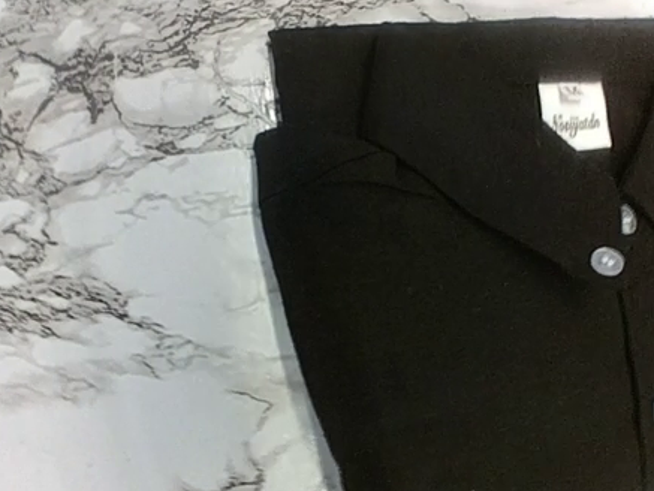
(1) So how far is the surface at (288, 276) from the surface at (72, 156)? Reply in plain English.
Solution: The segment joining the surface at (288, 276) and the surface at (72, 156) has a length of 9.3 centimetres.
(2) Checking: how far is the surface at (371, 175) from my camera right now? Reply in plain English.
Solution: The surface at (371, 175) lies at roughly 15.3 centimetres from the camera.
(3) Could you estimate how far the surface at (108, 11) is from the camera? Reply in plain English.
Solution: From the viewpoint of this photo, the surface at (108, 11) is 17.2 centimetres away.
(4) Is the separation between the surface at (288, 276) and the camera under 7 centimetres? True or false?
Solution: False
